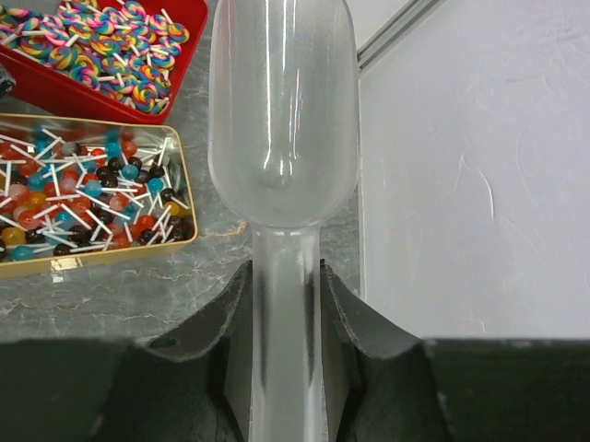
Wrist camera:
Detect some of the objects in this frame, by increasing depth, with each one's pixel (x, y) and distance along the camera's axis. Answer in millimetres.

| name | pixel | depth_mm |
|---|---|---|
| red plastic bin | [53, 91] | 304 |
| gold rectangular tray | [85, 132] | 319 |
| rainbow swirl lollipop | [61, 57] | 322 |
| rainbow swirl lollipop | [38, 47] | 324 |
| rainbow swirl lollipop | [85, 75] | 328 |
| rainbow swirl lollipop | [56, 35] | 330 |
| rainbow swirl lollipop | [111, 65] | 347 |
| rainbow swirl lollipop | [84, 33] | 349 |
| rainbow swirl lollipop | [103, 45] | 350 |
| rainbow swirl lollipop | [69, 17] | 353 |
| rainbow swirl lollipop | [143, 96] | 360 |
| rainbow swirl lollipop | [100, 23] | 362 |
| rainbow swirl lollipop | [163, 87] | 383 |
| rainbow swirl lollipop | [161, 61] | 394 |
| rainbow swirl lollipop | [158, 23] | 416 |
| rainbow swirl lollipop | [177, 32] | 421 |
| white translucent plastic panel | [476, 127] | 443 |

